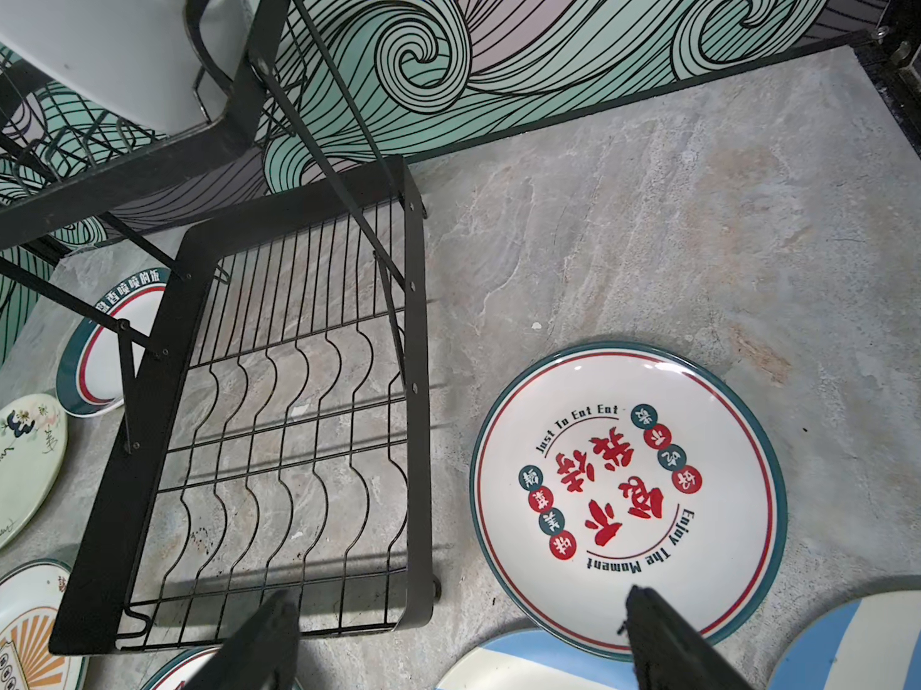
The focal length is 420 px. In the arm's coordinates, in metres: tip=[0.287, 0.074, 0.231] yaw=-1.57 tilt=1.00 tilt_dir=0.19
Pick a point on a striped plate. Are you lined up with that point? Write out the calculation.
Striped plate: pixel (916, 669)
Going straight down, the gripper lands at: (547, 621)
Gap right in the picture ≈ 0.191 m
Gap up in the picture ≈ -0.020 m
Picture right, in the arm's axes = (cos(yaw), sin(yaw)) = (cos(-1.57), sin(-1.57)) = (0.001, -1.000)
Picture up, in the arm's axes = (-sin(yaw), cos(yaw)) = (1.000, 0.001)
Move = gap right * picture right + gap up * picture up = 0.191 * (0.001, -1.000) + (-0.020) * (1.000, 0.001) = (-0.020, -0.191) m
New position = tip + move = (0.287, 0.074) + (-0.020, -0.191) = (0.267, -0.117) m
Length of the move = sqrt((-0.020)^2 + (-0.191)^2) = 0.192 m
Lined up (within 0.02 m)? 0.192 >= 0.02, so no
